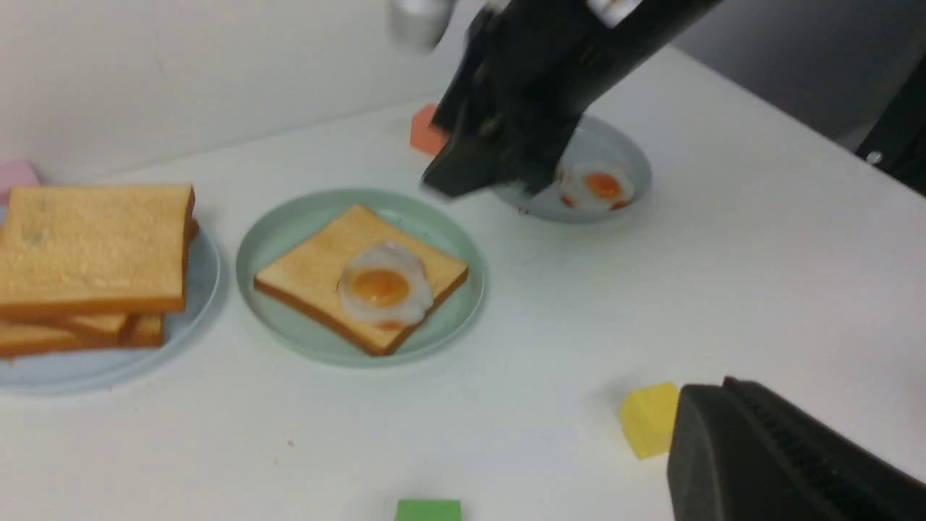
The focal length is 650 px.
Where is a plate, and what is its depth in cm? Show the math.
Location: (300, 218)
Edges: (236, 278), (485, 278)
Span in pixels = 485 - 236 = 249 px
Actual span ~ 19.1 cm
Depth = focal length * actual span / span in pixels = 650 * 19.1 / 249 = 49.9 cm
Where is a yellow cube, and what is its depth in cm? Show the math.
Location: (651, 404)
Edges: (644, 387), (661, 453)
Span in pixels = sqrt((661 - 644)**2 + (453 - 387)**2) = 68 px
Actual span ~ 4.3 cm
Depth = focal length * actual span / span in pixels = 650 * 4.3 / 68 = 41.1 cm
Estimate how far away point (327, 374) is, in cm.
44.9
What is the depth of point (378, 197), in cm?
57.0
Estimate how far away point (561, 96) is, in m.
0.30
